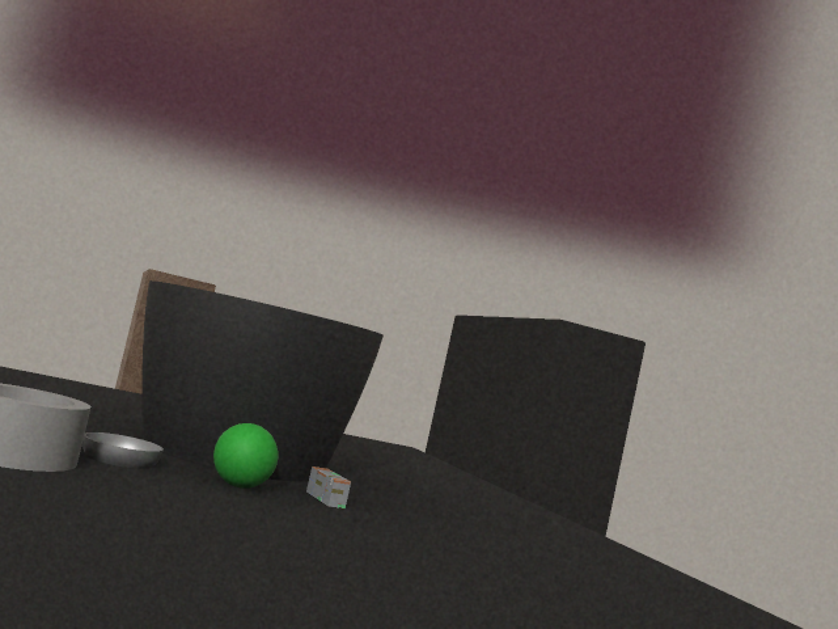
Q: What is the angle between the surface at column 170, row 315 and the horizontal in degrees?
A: 82
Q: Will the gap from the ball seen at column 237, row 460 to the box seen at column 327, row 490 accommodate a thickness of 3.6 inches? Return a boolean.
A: false
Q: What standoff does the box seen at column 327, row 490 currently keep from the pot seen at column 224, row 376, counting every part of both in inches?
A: 1.5
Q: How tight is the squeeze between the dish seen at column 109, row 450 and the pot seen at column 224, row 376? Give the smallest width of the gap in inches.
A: 1.7
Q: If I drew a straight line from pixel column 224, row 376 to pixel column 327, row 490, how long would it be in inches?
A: 5.7
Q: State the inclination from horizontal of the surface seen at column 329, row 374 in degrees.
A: 80
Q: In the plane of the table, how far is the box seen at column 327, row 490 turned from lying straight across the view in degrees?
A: 59
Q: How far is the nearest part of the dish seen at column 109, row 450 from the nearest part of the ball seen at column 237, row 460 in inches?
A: 1.8
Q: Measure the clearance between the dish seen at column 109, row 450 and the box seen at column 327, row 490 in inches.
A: 5.5
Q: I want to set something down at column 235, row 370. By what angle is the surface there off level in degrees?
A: 79
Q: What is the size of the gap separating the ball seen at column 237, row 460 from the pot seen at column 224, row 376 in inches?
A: 1.2
